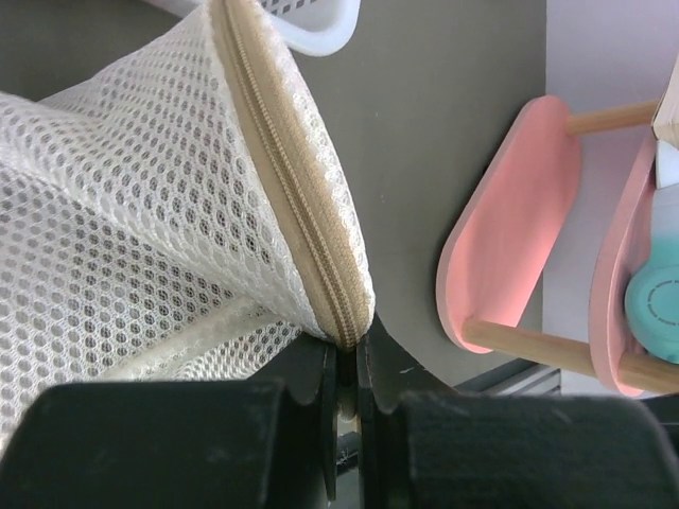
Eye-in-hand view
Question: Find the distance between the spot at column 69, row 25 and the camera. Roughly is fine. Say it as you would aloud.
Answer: Two hundred sixty-two millimetres

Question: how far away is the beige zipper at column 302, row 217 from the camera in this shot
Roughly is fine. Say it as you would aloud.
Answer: Ninety-seven millimetres

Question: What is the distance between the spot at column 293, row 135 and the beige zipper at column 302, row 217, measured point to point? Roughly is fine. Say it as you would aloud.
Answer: Nineteen millimetres

